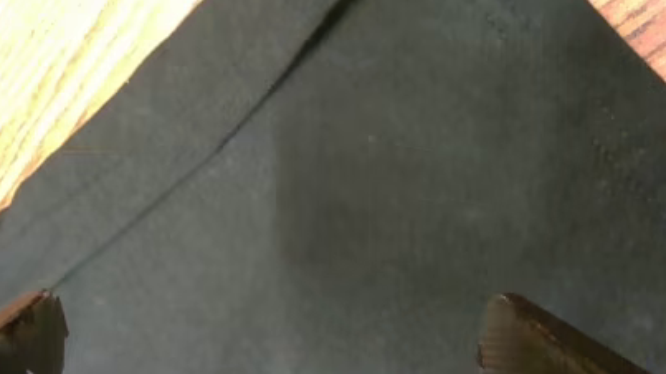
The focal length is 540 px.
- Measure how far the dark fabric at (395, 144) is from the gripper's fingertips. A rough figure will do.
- Roughly 76 mm.
